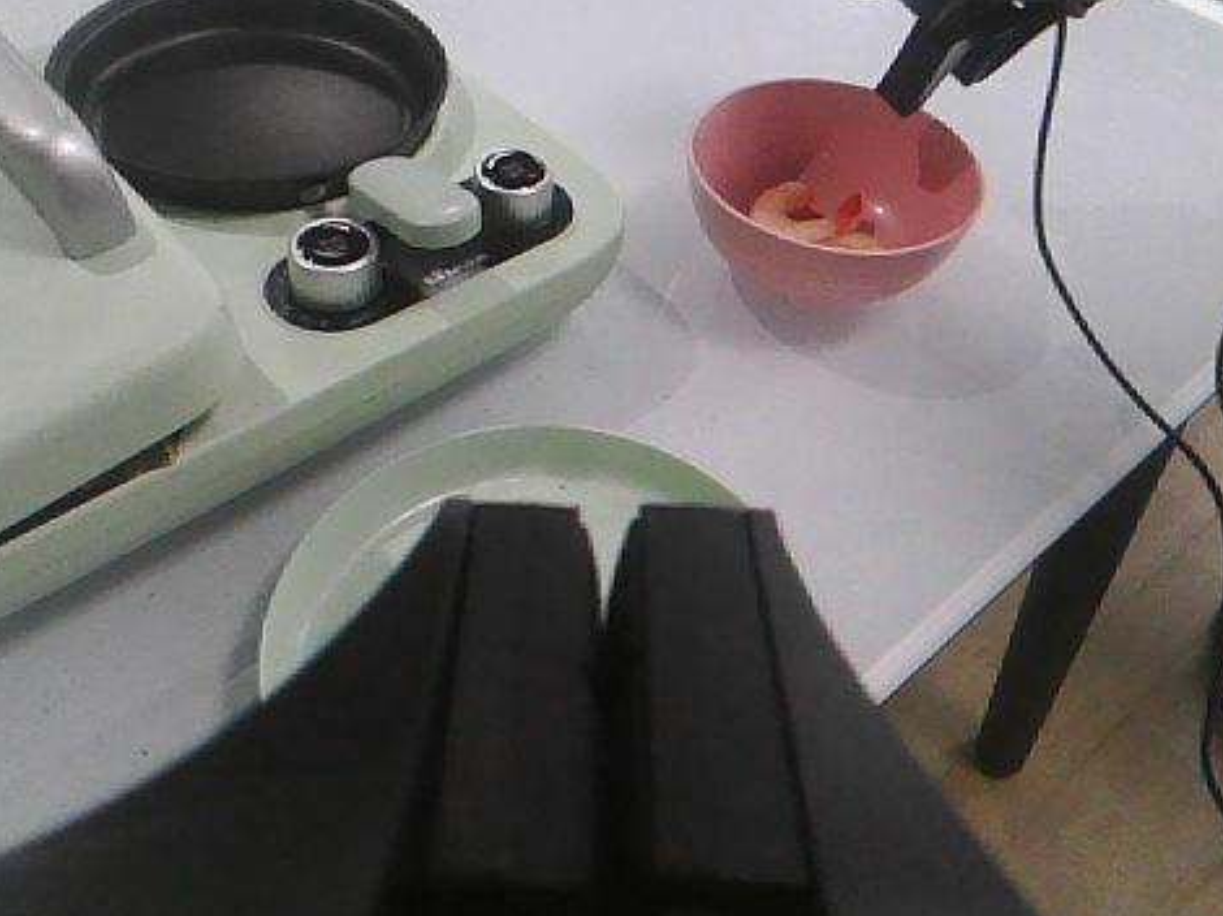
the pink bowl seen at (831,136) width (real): 0.134 meters
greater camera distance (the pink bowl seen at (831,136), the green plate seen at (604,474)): the pink bowl
